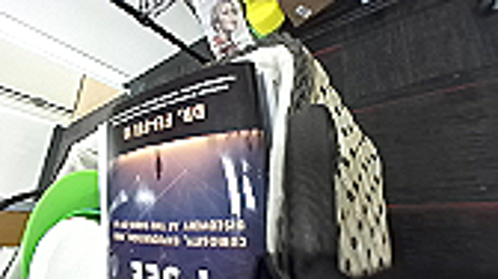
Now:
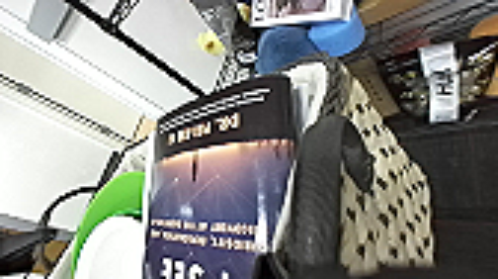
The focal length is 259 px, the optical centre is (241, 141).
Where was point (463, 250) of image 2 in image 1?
[401, 124]
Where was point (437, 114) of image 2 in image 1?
out of view
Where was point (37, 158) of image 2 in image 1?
out of view
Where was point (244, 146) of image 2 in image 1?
moved
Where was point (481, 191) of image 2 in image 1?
[412, 68]
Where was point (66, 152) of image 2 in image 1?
out of view
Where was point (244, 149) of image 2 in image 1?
moved
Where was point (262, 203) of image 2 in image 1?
moved
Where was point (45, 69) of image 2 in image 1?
out of view
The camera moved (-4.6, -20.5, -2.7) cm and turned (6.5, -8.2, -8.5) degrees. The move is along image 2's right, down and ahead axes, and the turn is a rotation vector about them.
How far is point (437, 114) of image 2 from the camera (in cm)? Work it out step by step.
Match in image 1: out of view, so can't triangulate
Estimated depth ≈ 72.0 cm
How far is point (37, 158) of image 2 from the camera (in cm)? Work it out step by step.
Match in image 1: out of view, so can't triangulate
Estimated depth ≈ 231.6 cm
